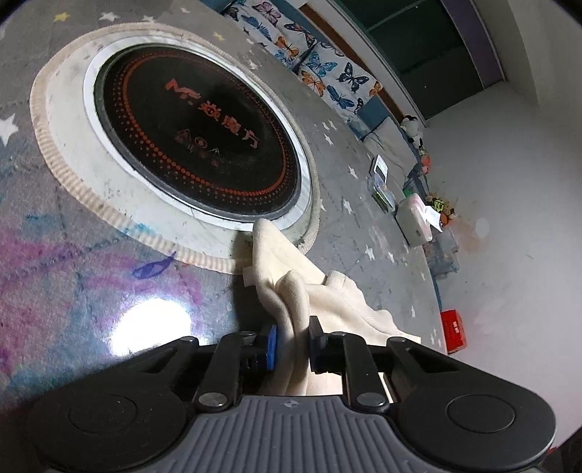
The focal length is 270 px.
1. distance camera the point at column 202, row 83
From the viewpoint of this photo, the point at column 202, row 83 is 0.247 m away.
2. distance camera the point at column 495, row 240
From the viewpoint of this photo, the point at column 495, row 240 is 1.852 m away.
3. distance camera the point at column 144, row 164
From the viewpoint of this photo, the point at column 144, row 164 is 0.156 m away.
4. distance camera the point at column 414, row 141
From the viewpoint of this photo, the point at column 414, row 141 is 2.348 m away.
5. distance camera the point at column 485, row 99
From the viewpoint of this photo, the point at column 485, row 99 is 2.350 m away.
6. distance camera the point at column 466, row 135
From the viewpoint of this photo, the point at column 466, row 135 is 2.431 m away.
